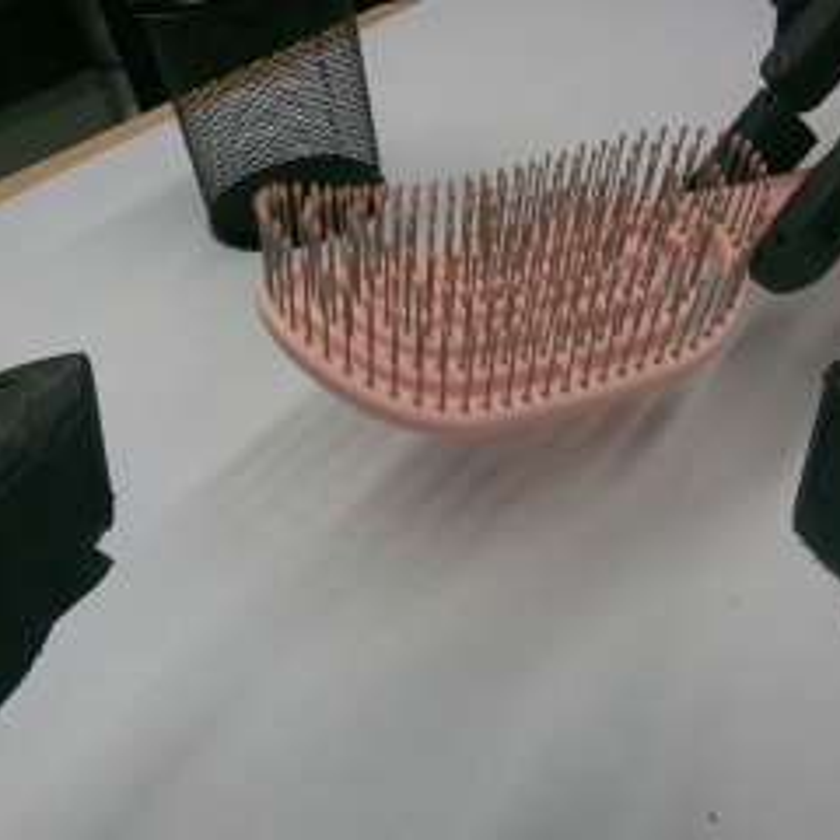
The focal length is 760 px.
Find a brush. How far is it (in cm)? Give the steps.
Position in the image: (488, 302)
Opposite edges: (268, 325), (746, 256)
Apparent size = √((746 − 268)² + (325 − 256)²) = 483 px
Physical size ≈ 11.8 cm
Distance = focal length × physical size / apparent size = 760 × 11.8 / 483 = 18.6 cm
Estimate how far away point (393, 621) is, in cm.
17.4
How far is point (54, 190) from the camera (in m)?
0.419
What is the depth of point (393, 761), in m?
0.149
